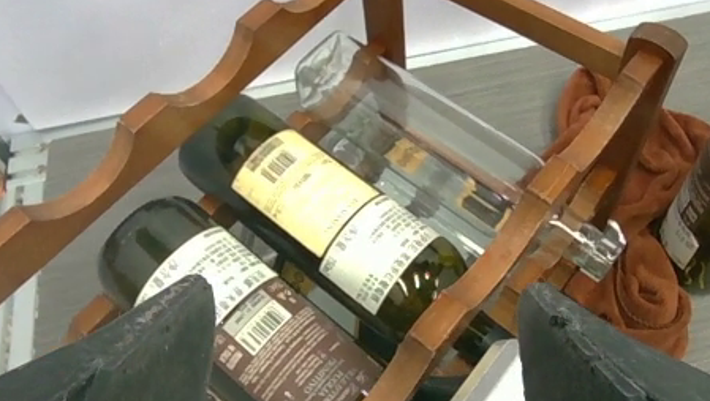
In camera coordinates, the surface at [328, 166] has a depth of 44 centimetres.
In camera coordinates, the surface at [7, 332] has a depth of 62 centimetres.
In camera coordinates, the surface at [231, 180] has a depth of 45 centimetres.
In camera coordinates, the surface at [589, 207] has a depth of 46 centimetres.
